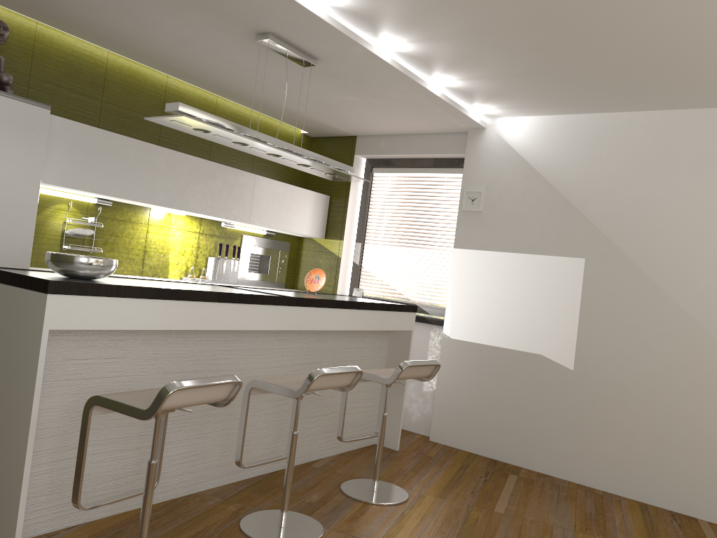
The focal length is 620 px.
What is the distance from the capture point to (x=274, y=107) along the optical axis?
17.7 feet

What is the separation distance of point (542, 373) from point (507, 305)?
0.59 metres

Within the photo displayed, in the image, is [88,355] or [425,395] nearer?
[88,355]

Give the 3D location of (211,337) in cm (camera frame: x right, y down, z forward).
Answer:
(-81, 38, 343)

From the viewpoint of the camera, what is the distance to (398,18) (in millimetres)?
3453

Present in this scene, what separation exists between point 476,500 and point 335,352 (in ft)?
4.40

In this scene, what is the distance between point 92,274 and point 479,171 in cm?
337

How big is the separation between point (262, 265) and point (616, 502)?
3592 mm

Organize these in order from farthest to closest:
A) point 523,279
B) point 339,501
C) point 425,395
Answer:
1. point 425,395
2. point 523,279
3. point 339,501

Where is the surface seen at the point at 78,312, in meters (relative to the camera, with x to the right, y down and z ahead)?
(-1.15, 0.18, 2.55)

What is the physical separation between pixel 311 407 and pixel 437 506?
3.46ft

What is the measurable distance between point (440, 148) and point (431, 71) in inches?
54.1

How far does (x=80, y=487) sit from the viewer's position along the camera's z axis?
7.67 feet

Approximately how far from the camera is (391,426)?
16.0 feet

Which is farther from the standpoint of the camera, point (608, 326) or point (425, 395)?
point (425, 395)

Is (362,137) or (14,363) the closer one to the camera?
(14,363)

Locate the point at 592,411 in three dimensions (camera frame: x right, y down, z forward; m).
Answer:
(1.71, 1.04, 4.53)

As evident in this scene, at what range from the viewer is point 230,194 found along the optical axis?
513cm

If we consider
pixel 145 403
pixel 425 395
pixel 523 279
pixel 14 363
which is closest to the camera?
pixel 145 403

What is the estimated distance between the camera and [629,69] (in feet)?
12.3

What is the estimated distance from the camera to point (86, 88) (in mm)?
4381

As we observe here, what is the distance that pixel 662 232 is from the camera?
14.3 feet

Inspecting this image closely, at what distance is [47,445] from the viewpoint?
271 cm
